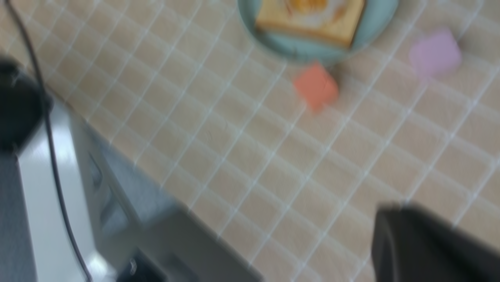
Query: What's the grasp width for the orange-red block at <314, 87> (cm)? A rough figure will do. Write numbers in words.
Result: Four centimetres.
